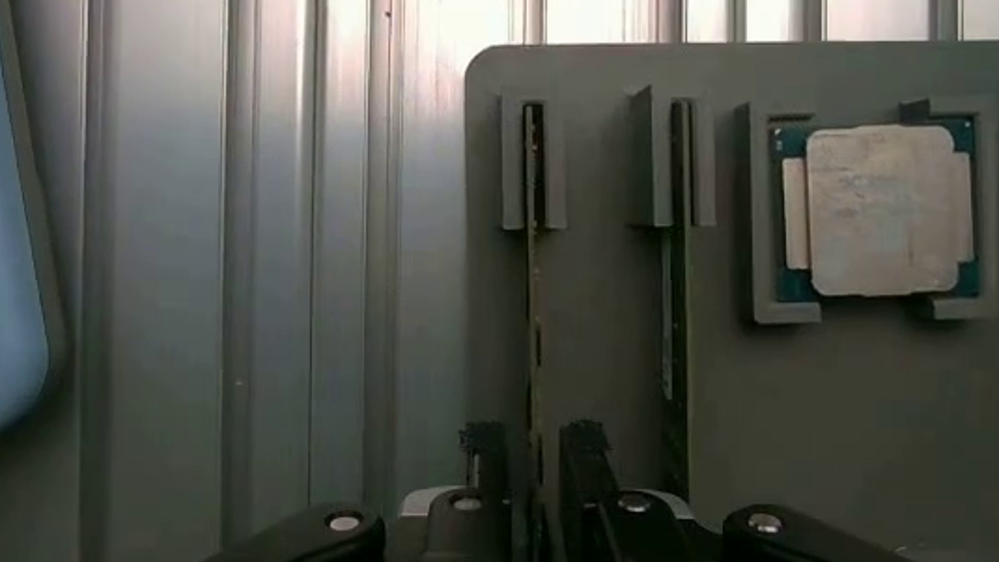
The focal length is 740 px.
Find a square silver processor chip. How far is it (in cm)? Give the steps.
Pixel: (887, 185)
Opposite edges: (886, 125), (889, 295)
Span in pixels = √((889 − 886)² + (295 − 125)²) = 170 px
Physical span ≈ 4.4 cm
Distance = focal length × physical span / span in pixels = 740 × 4.4 / 170 = 19.2 cm
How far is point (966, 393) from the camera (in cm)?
20.0
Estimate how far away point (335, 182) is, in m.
0.206
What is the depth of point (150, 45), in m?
0.206
